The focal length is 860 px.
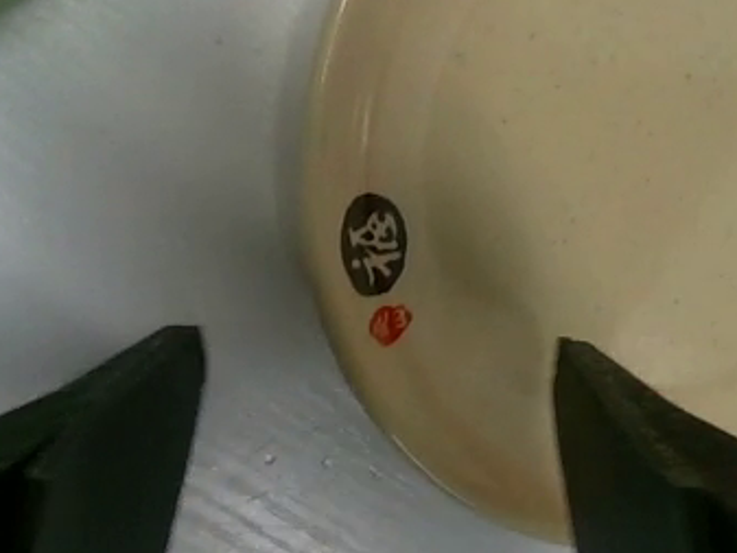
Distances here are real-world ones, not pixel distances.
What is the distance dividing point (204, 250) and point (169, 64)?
0.031 metres

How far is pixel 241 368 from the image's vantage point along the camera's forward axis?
155 millimetres

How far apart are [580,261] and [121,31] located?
3.64 inches

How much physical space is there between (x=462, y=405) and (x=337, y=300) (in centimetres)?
3.6

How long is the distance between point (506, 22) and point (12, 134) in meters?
0.084

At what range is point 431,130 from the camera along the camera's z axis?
0.149 metres

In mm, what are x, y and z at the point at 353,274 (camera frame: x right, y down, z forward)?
(-2, 0, 142)

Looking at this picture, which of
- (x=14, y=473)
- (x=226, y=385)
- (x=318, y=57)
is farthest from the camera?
(x=226, y=385)

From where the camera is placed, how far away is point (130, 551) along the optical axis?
11.8 centimetres

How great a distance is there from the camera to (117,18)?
0.443 ft

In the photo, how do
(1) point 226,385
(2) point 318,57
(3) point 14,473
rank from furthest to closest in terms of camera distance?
(1) point 226,385 → (2) point 318,57 → (3) point 14,473

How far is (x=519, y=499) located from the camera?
0.534ft

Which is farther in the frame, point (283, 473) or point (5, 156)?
point (283, 473)

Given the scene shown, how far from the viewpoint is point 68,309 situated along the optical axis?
0.477 ft

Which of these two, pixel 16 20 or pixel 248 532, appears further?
pixel 248 532

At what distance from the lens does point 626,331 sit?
0.172 meters

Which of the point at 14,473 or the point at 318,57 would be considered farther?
the point at 318,57

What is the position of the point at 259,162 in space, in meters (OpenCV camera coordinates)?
(-0.018, -0.019, 0.146)

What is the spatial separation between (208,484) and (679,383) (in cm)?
9.8

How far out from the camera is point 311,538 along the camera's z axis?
168 millimetres

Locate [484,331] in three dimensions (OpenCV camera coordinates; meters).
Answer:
(0.022, 0.010, 0.161)

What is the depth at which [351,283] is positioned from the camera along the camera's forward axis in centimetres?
14.2

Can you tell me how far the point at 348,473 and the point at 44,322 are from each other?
0.204 feet
